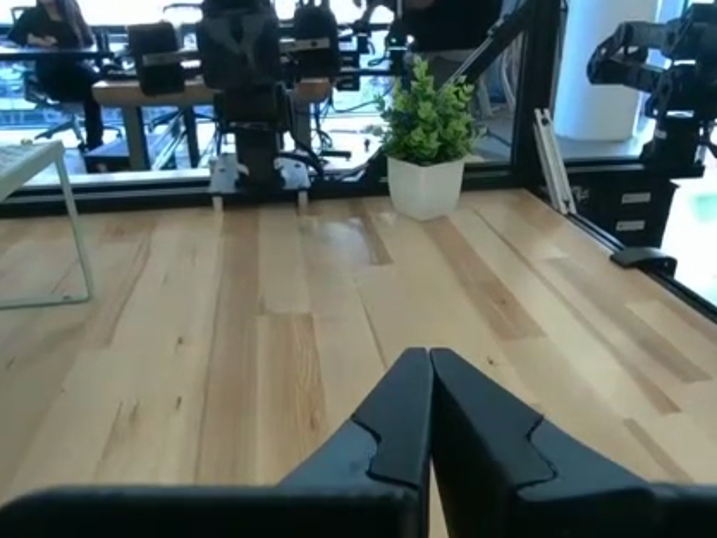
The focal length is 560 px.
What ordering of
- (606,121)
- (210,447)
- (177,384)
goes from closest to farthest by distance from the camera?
(210,447), (177,384), (606,121)

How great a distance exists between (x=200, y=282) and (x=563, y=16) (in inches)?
22.33

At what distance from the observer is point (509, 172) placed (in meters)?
0.80

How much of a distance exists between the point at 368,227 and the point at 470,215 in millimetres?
133

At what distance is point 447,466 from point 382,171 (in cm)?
70.1

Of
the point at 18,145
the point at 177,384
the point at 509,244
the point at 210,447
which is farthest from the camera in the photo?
the point at 509,244

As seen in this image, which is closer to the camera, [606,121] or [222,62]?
[222,62]

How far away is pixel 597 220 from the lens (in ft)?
2.73

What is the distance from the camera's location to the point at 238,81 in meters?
0.54

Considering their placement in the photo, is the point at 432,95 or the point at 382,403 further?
the point at 432,95

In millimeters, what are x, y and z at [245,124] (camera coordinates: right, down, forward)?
(-142, -181, 710)

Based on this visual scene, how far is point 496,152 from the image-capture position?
0.81 metres

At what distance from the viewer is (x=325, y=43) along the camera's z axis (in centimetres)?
56.1

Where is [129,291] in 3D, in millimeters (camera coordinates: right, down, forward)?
(-211, 21, 522)

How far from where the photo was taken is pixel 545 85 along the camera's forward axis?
740mm

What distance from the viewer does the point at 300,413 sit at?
0.36 m

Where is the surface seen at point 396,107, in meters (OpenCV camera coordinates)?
(0.043, -0.183, 0.633)

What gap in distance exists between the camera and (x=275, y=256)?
0.59 meters

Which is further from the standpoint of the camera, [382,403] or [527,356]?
[527,356]

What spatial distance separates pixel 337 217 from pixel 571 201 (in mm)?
301

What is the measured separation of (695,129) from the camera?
79.9cm

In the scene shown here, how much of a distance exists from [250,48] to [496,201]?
0.38m

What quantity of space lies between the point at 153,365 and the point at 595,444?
30.8cm
